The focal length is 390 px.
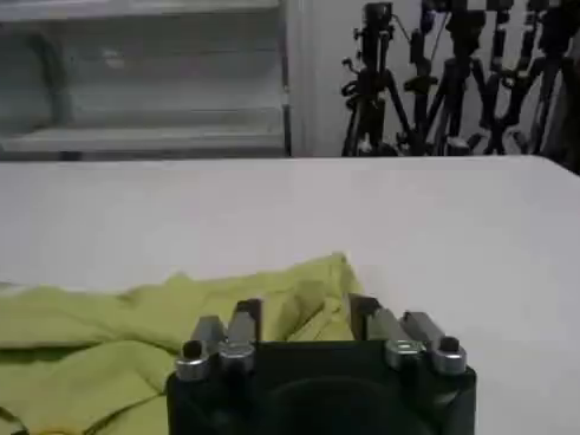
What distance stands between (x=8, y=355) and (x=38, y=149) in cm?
115.8

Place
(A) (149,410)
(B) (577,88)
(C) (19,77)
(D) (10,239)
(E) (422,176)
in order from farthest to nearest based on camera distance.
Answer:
(C) (19,77), (B) (577,88), (E) (422,176), (D) (10,239), (A) (149,410)

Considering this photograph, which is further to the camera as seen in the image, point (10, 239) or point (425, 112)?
point (425, 112)

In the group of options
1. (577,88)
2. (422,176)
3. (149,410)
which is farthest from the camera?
(577,88)

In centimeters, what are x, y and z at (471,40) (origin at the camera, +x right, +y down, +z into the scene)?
(52.2, -50.6, 111.2)

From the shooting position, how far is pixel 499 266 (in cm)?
35.4

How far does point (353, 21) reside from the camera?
1.471m

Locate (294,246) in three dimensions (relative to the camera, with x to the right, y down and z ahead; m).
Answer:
(0.005, 0.030, 0.409)

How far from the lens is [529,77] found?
1.201 m

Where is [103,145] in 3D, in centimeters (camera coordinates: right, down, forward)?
(-56.5, -21.6, 119.5)

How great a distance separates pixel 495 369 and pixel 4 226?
0.555 meters

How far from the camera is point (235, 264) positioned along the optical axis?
15.02 inches

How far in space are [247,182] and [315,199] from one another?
12.3 centimetres

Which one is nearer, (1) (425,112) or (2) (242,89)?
(1) (425,112)

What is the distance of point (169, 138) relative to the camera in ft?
3.821

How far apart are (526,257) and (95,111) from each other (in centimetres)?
157.5

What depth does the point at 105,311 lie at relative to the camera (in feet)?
1.019

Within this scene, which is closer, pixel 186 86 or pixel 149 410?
pixel 149 410

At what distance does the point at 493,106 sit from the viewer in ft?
4.099

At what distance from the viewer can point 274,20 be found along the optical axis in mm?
1344

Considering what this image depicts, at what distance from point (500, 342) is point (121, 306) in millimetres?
289

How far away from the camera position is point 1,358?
0.277 meters

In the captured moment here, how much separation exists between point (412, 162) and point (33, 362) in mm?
564
